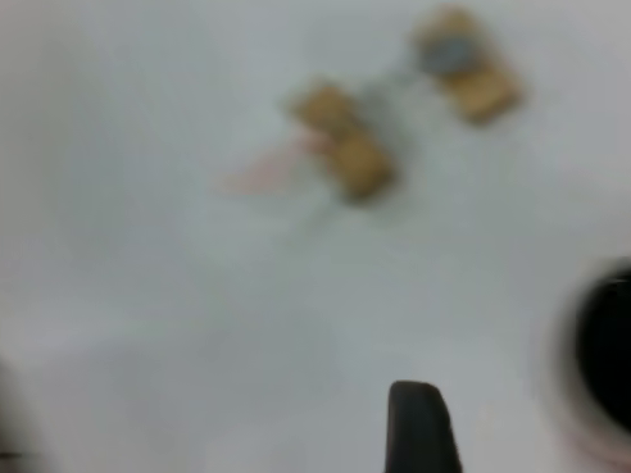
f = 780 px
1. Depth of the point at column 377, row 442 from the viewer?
39.5 centimetres
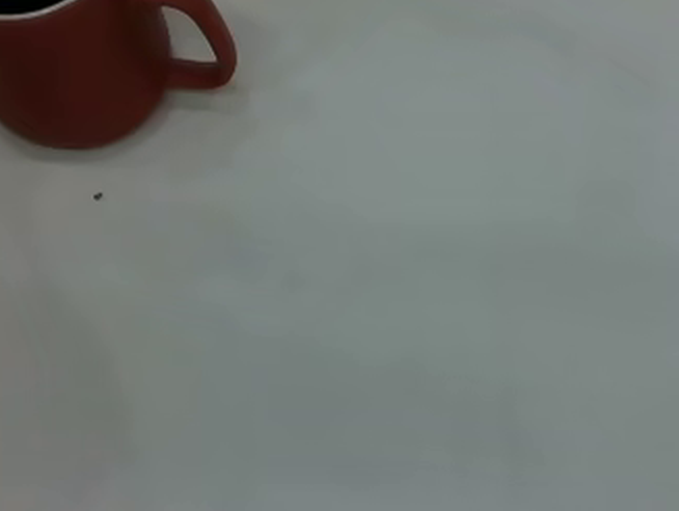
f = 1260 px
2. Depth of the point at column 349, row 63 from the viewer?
63.9 centimetres
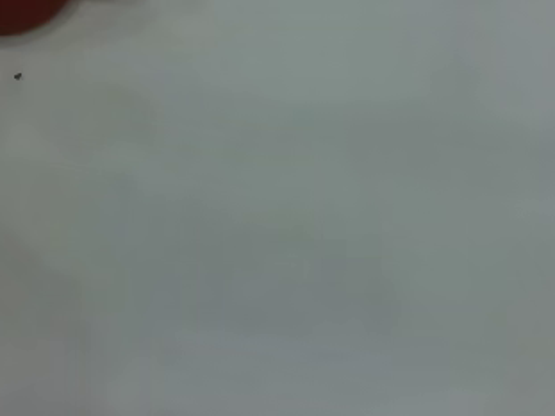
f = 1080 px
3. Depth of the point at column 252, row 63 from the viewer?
59.2 centimetres
